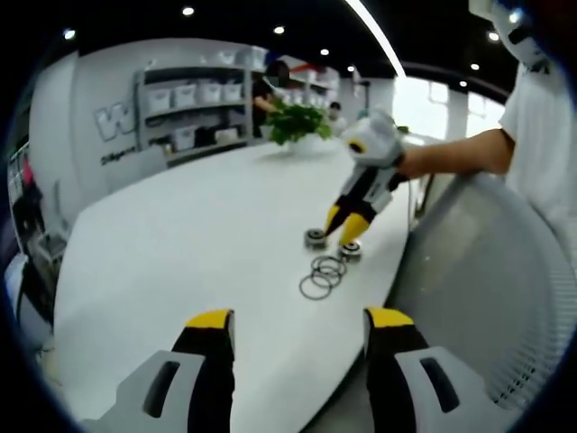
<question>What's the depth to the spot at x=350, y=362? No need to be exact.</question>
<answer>16 centimeters</answer>
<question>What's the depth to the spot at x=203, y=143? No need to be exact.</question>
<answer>212 centimeters</answer>
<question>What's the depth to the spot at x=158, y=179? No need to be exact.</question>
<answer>78 centimeters</answer>
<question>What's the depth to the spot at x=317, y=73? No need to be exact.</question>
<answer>323 centimeters</answer>
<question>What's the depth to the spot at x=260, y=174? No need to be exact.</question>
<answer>70 centimeters</answer>
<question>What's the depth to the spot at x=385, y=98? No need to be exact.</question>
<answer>390 centimeters</answer>
